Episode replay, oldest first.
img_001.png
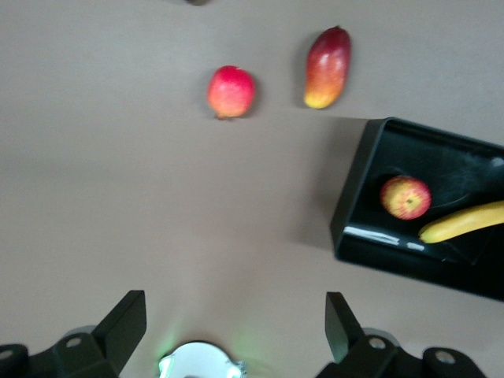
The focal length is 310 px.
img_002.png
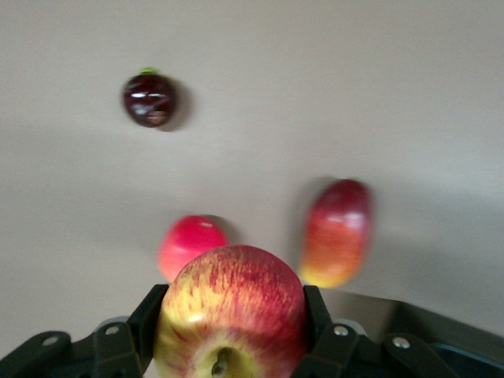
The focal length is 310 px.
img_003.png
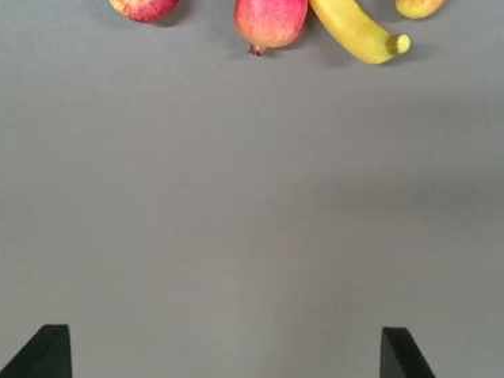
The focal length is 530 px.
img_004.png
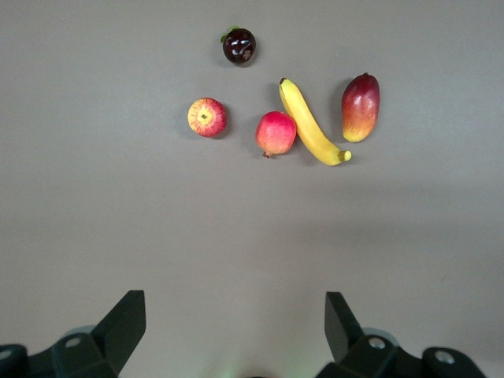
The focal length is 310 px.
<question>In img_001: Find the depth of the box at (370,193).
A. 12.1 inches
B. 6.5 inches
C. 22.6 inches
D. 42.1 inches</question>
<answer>C</answer>
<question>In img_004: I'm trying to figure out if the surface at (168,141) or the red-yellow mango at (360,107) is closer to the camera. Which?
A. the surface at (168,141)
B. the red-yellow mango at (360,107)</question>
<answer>B</answer>
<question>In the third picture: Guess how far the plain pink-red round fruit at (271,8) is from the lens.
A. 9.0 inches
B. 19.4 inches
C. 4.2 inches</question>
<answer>B</answer>
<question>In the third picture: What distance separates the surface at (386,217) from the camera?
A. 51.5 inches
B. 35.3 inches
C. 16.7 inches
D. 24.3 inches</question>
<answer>D</answer>
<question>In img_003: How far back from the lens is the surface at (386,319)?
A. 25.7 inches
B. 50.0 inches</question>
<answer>A</answer>
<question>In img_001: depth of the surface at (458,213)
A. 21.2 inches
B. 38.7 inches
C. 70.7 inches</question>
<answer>A</answer>
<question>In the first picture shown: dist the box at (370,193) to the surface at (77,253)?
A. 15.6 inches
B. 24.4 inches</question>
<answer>B</answer>
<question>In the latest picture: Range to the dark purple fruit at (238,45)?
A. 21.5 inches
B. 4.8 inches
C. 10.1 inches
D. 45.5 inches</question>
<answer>A</answer>
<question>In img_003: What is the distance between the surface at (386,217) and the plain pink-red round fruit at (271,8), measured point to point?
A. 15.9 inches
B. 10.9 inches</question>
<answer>B</answer>
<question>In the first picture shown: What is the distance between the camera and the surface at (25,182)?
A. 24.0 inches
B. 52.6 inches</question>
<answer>A</answer>
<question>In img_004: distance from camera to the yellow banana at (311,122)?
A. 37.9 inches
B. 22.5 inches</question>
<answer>B</answer>
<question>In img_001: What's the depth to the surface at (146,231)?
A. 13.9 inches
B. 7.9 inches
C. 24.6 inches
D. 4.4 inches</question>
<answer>C</answer>
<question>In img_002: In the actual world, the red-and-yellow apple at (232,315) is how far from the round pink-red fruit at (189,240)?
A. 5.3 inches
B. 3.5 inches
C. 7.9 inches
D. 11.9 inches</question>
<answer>C</answer>
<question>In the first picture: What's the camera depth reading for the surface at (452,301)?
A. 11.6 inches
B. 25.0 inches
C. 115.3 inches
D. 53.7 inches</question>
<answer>B</answer>
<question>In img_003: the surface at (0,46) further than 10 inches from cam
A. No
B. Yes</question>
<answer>B</answer>
